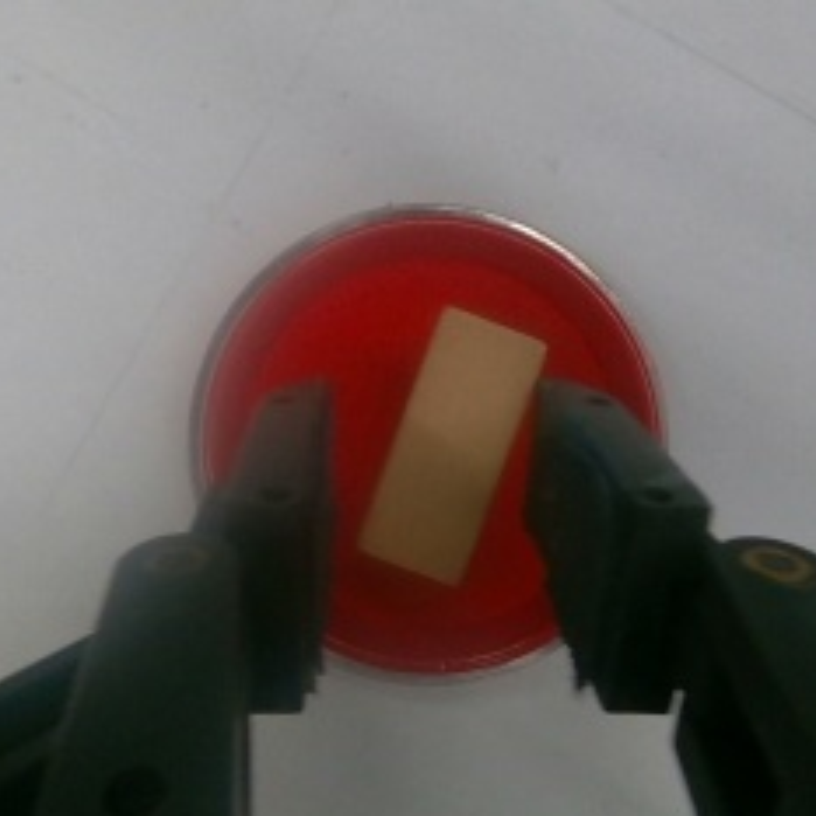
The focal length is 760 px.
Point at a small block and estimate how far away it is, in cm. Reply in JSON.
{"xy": [453, 443], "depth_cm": 9.8}
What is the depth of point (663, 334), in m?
0.14
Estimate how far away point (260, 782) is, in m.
0.14
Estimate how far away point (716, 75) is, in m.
0.14
